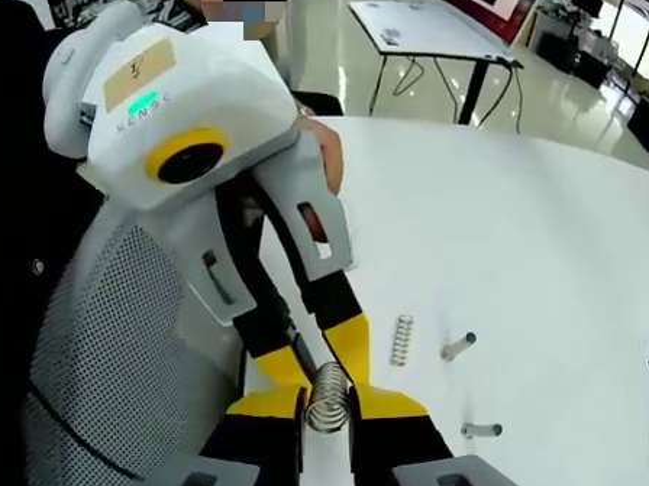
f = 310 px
range to point x=119, y=61: 0.07 m
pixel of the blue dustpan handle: No blue dustpan handle in this image
point x=407, y=346 depth value: 0.29 m
